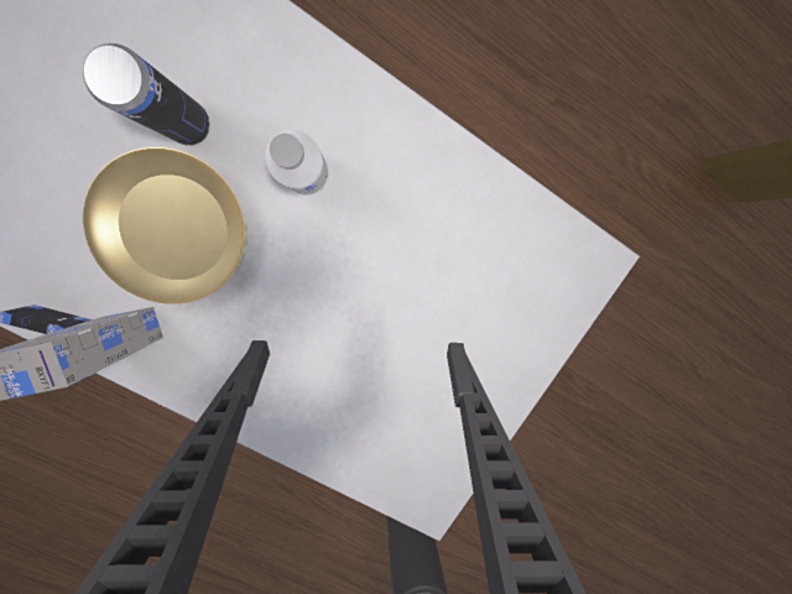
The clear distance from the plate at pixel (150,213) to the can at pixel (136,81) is 1.0 centimetres.
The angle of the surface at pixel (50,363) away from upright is 89 degrees.
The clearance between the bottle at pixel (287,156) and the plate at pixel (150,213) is 5.9 centimetres.
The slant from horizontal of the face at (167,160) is 32 degrees.
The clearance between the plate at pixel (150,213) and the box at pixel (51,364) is 1.4 centimetres.
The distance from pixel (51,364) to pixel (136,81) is 25.6 centimetres.
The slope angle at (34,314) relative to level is 88 degrees.
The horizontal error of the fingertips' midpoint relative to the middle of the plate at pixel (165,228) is 23.8 centimetres.
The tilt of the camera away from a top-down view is 11 degrees.
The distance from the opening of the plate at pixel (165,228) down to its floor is 1.8 centimetres.
